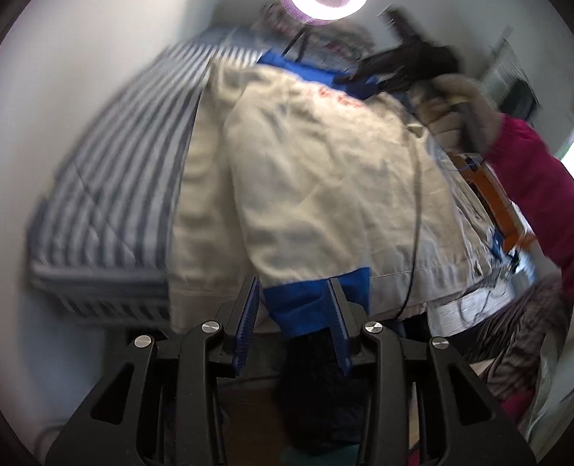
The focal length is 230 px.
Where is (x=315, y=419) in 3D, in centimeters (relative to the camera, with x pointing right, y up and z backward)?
(5.3, -36.0, -33.2)

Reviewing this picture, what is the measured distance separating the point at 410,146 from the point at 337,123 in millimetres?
214

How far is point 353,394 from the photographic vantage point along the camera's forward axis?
373 mm

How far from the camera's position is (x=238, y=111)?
29.6 centimetres

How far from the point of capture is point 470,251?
1.112 feet

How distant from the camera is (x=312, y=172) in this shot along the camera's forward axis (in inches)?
11.67

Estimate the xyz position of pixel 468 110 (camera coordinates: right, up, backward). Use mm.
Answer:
(225, 150, -186)

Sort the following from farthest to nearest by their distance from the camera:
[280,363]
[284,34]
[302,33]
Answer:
[284,34] > [302,33] > [280,363]

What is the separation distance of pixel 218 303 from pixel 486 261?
0.51 m

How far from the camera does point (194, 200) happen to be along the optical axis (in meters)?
0.21

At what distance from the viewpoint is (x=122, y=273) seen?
0.16 m

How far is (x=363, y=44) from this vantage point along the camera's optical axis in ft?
3.36

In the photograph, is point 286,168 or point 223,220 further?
point 286,168

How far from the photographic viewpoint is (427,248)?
29.6 cm

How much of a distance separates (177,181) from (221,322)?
0.19 meters

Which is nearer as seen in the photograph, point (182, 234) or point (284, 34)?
point (182, 234)

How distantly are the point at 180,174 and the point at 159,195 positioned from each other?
37mm

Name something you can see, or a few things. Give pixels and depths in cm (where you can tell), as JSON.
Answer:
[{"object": "blue cuff", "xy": [308, 303], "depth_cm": 18.0}, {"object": "bed", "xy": [103, 199], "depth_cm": 18.1}, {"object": "jacket", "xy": [326, 185], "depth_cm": 29.0}, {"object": "black cable", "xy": [417, 229]}, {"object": "pink sleeve", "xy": [541, 185]}]
